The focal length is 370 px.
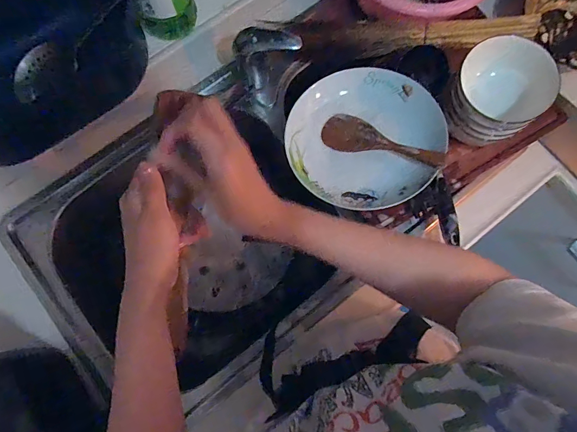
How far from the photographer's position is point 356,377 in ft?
1.062

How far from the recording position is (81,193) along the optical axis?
2.074 ft

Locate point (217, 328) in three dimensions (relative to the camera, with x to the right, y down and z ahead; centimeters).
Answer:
(-14.0, 22.4, 72.7)

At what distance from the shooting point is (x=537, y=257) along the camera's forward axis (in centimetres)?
84.4

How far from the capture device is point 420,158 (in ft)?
1.716

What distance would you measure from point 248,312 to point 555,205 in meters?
0.616

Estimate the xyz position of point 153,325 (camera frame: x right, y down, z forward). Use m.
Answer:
(-0.122, 0.099, 0.333)

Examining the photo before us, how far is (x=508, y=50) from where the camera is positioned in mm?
498

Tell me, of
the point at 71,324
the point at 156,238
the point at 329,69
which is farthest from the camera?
the point at 329,69

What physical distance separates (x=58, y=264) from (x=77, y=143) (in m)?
0.204

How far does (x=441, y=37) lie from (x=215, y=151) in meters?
0.470

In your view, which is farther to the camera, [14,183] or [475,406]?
[14,183]

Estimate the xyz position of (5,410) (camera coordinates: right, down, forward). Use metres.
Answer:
(-0.407, 0.280, 0.529)

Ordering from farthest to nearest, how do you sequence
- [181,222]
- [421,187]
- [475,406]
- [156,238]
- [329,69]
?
[329,69], [421,187], [181,222], [156,238], [475,406]

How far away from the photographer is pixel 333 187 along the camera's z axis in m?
0.561

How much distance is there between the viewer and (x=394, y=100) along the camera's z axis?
58.9cm

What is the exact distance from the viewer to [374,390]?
0.299 metres

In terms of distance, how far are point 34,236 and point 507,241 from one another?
3.253ft

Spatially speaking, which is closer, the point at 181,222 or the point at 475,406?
the point at 475,406

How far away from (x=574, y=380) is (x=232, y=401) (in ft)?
1.496

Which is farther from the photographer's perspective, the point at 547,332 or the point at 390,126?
the point at 390,126

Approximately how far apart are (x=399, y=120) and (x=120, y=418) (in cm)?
53.4

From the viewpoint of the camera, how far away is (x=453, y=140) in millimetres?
593
